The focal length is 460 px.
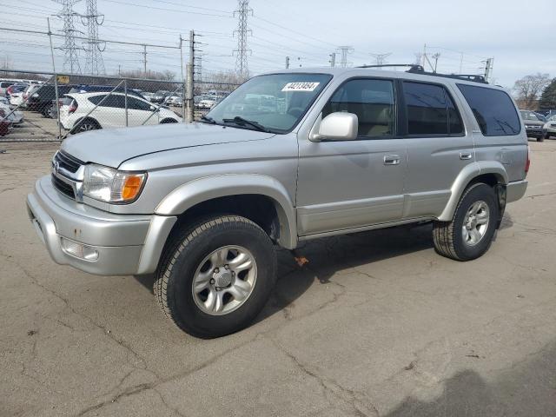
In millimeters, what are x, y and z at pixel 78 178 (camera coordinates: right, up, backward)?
(-1303, 196, -2994)

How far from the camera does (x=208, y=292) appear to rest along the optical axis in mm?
3207

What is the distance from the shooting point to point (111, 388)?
266 cm

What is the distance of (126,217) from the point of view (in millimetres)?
2787

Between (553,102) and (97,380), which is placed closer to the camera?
(97,380)

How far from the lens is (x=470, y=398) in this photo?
2.71 meters

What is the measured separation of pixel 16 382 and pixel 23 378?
5 centimetres

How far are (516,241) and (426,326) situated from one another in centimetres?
325

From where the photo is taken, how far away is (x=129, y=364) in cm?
290

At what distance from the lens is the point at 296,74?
4176 mm

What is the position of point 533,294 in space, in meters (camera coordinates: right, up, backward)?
(2.41, -0.81, -4.31)

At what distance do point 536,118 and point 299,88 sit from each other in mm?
24570

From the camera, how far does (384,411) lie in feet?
8.46

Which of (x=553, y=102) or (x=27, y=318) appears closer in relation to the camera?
(x=27, y=318)

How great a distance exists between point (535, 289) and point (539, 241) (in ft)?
6.36

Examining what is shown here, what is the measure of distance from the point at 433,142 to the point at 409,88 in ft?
1.82

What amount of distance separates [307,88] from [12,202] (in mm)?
4810

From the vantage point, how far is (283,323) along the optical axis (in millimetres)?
3523

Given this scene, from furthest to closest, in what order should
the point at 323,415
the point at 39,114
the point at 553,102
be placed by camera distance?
the point at 553,102
the point at 39,114
the point at 323,415

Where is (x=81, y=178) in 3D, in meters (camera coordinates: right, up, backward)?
(-1.28, 0.19, -2.98)

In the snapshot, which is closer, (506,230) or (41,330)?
(41,330)

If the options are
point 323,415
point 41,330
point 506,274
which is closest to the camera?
point 323,415

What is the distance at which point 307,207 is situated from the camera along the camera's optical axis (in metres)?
3.58
